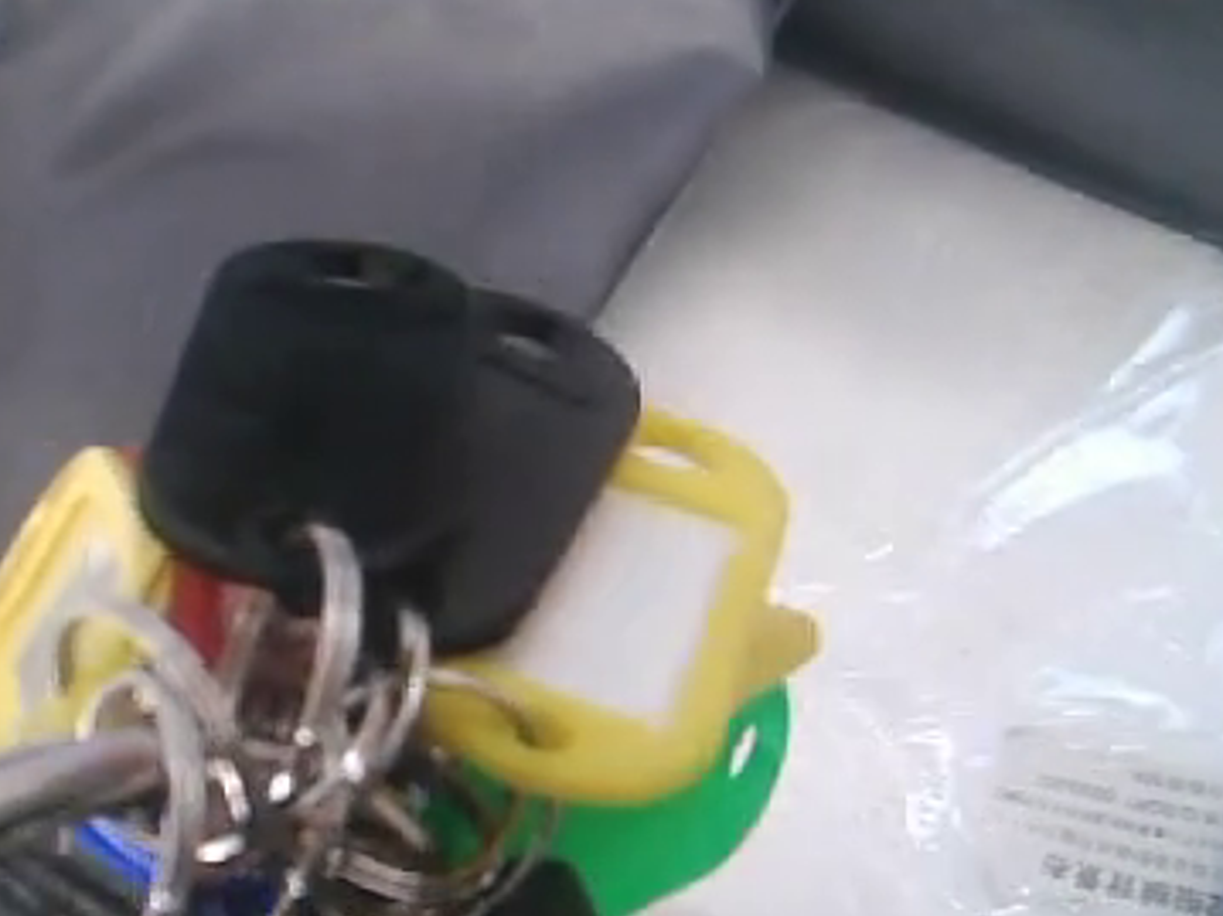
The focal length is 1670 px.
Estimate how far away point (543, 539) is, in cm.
11.4
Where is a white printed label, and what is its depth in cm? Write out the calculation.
Position in the image: (1122, 832)
Opposite edges: (1111, 911), (1144, 755)
Apparent size = sqrt((1144 - 1111)^2 + (911 - 755)^2) = 159 px
True size ≈ 3.0 cm
Distance from the camera = focal length * true size / apparent size = 1670 * 3.0 / 159 = 31.5 cm
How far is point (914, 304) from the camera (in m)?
0.345
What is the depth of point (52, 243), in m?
0.390
